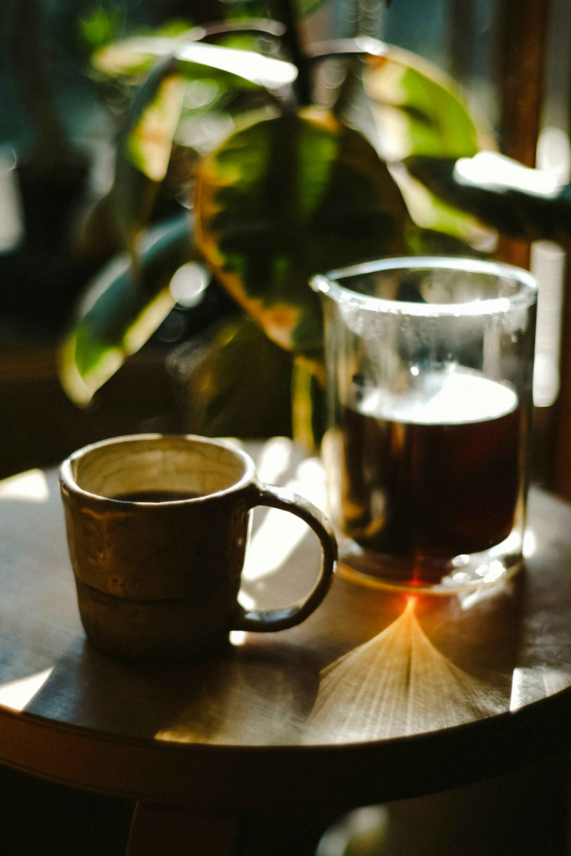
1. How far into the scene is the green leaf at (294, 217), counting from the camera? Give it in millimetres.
723 millimetres
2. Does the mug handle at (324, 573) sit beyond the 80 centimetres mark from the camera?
No
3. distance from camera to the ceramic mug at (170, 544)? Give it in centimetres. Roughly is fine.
50 centimetres
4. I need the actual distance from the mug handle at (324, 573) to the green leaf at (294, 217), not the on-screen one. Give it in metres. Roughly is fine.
0.27 metres
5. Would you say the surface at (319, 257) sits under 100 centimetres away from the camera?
Yes
